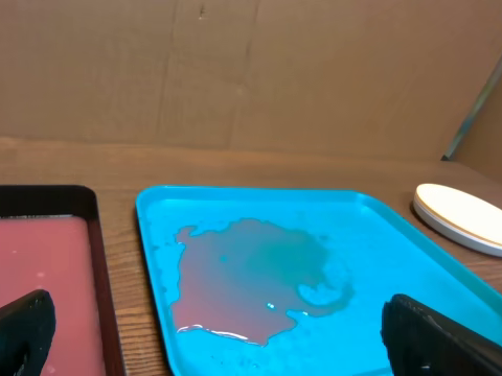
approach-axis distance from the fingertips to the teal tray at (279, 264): 0.245 m
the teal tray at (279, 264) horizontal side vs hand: right
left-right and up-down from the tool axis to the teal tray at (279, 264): right: 0.070 m, then down: 0.181 m
